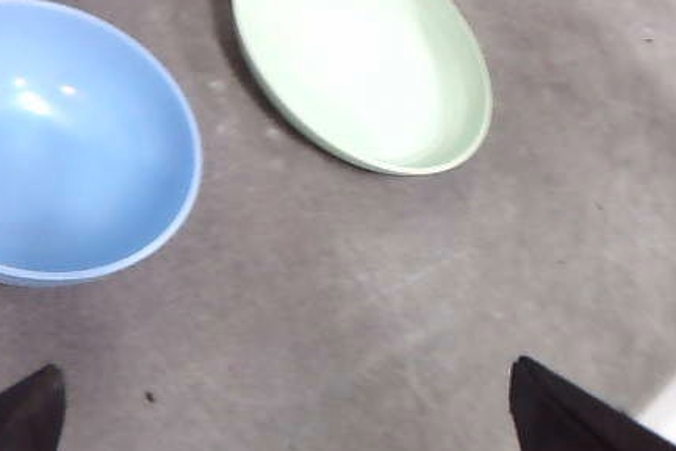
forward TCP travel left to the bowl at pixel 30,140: 23 cm.
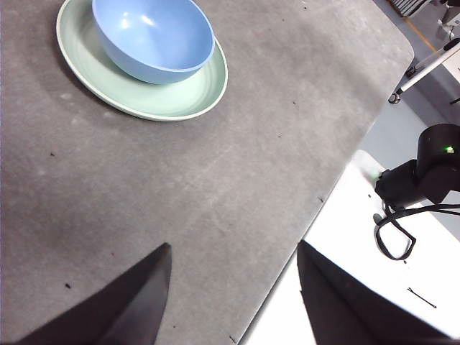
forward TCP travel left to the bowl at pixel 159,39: 35 cm.
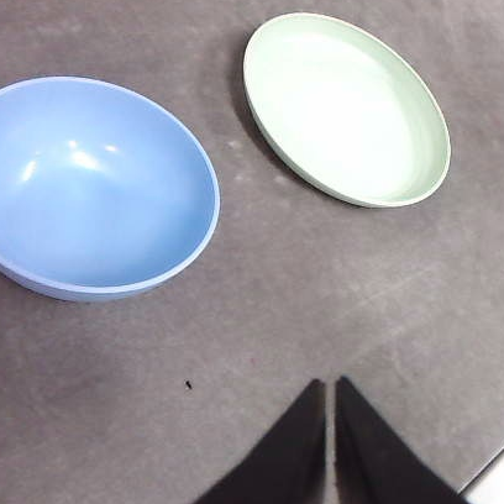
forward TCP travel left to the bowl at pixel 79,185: 23 cm.
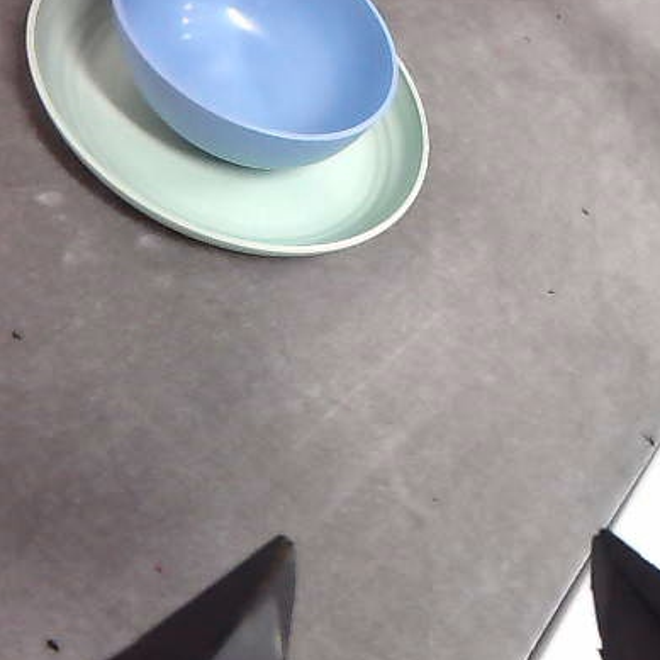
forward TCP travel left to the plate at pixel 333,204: 31 cm.
